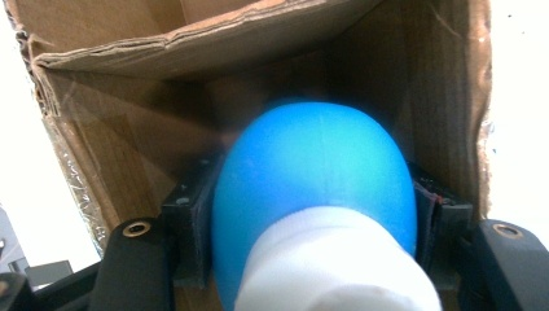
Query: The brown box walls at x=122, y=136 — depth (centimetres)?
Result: 8.8 cm.
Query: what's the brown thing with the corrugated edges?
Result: a cardboard box
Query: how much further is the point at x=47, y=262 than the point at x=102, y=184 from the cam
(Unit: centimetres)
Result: 20.6 cm.
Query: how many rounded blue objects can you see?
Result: There is one.
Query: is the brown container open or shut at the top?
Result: It's open.
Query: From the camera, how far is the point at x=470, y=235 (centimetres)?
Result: 6.7 cm.
